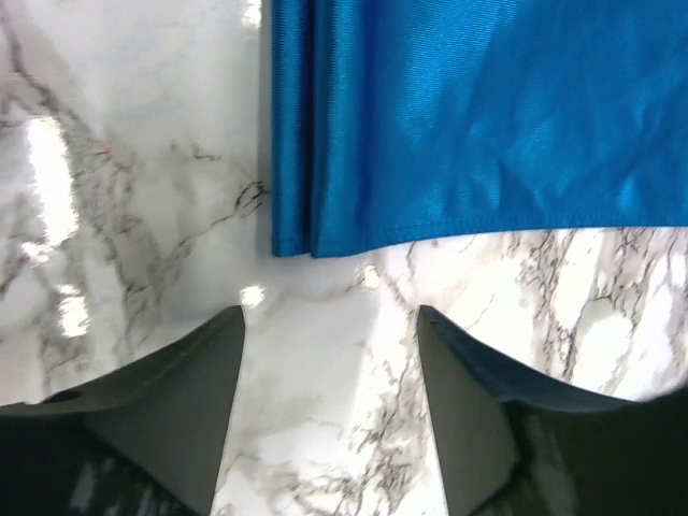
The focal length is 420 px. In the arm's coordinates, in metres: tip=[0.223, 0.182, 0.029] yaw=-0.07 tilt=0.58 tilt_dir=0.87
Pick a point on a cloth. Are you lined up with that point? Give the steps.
Cloth: pixel (431, 118)
Where the gripper would land: (313, 291)
Offset right in the picture: about 0.045 m
Offset up in the picture: about 0.063 m
Picture right, in the arm's axes = (cos(yaw), sin(yaw)) = (cos(-0.07), sin(-0.07)) = (0.998, -0.070)
Picture up, in the arm's axes = (-sin(yaw), cos(yaw)) = (0.070, 0.998)
Move = offset right * picture right + offset up * picture up = 0.045 * (0.998, -0.070) + 0.063 * (0.070, 0.998) = (0.049, 0.060) m
New position = tip + move = (0.223, 0.182) + (0.049, 0.060) = (0.272, 0.242) m
Length of the move = sqrt(0.049^2 + 0.060^2) = 0.077 m
Lined up (within 0.02 m)? 0.077 >= 0.02, so no
